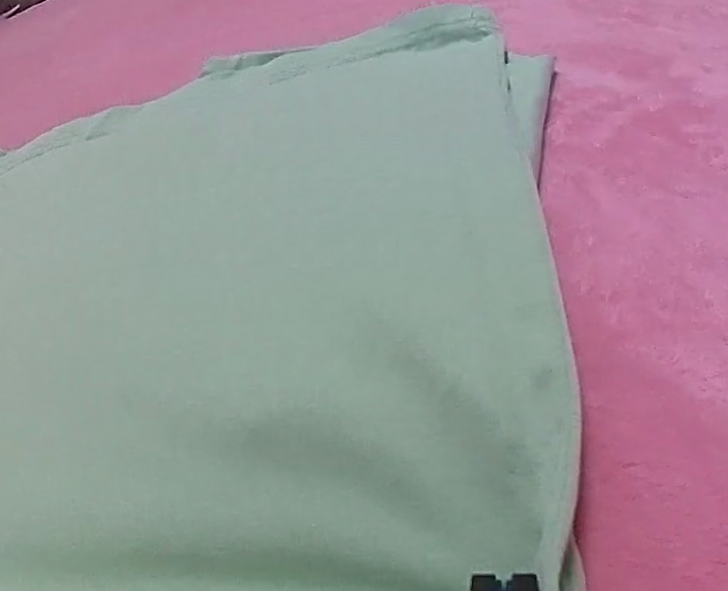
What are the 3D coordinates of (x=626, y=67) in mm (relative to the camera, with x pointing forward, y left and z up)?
(249, -110, 108)

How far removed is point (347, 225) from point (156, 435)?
3.19 inches

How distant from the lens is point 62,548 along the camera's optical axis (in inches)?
5.09

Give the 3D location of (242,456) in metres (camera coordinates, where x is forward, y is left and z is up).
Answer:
(0.134, 0.028, -0.035)

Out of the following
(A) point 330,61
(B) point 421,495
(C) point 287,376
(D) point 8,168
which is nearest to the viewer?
(B) point 421,495

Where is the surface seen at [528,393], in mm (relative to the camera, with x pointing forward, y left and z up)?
(126, -34, -20)

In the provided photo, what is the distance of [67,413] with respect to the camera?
16.2cm

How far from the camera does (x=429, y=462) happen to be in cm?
12.1

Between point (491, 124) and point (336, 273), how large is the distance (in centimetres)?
8.5

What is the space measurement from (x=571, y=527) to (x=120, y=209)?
20.7cm

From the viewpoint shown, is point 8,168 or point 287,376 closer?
point 287,376

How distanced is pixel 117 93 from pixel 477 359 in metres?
0.338

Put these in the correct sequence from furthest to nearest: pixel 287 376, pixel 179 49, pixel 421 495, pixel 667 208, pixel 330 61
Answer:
1. pixel 179 49
2. pixel 330 61
3. pixel 667 208
4. pixel 287 376
5. pixel 421 495

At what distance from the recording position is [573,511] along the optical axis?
0.104 metres

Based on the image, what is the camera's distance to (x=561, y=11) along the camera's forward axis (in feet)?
1.040

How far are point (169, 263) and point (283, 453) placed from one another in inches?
3.70

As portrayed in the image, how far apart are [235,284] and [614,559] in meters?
0.127

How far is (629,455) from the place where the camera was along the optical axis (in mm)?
116

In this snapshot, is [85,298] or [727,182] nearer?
[727,182]

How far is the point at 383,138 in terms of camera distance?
0.220 m

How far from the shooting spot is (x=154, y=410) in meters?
0.153

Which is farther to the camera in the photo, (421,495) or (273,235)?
(273,235)

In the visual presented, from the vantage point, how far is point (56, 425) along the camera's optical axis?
160mm
